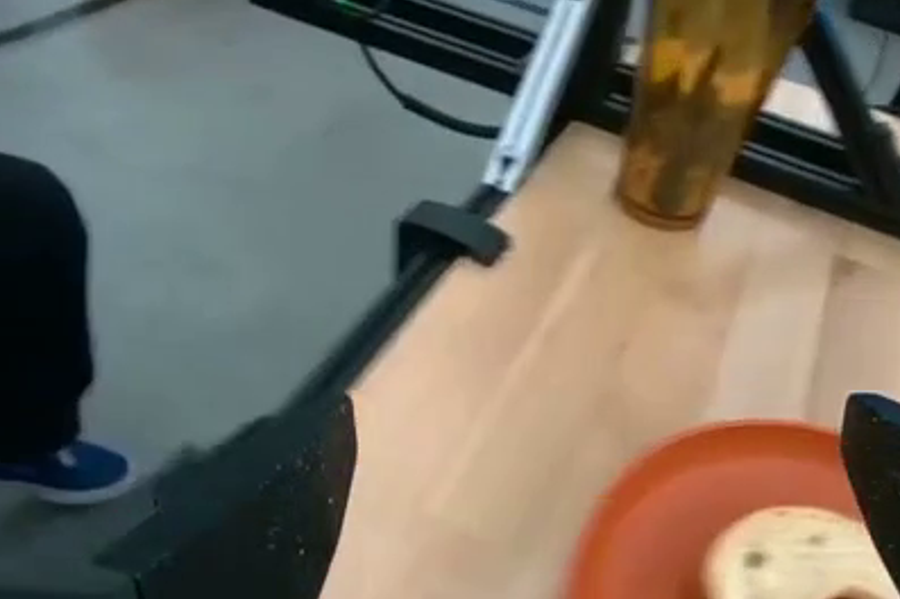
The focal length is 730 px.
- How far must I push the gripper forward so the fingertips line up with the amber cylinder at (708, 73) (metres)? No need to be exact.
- 0.31 m
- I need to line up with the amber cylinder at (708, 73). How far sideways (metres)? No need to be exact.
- right by 0.08 m
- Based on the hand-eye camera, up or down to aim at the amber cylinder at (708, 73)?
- up
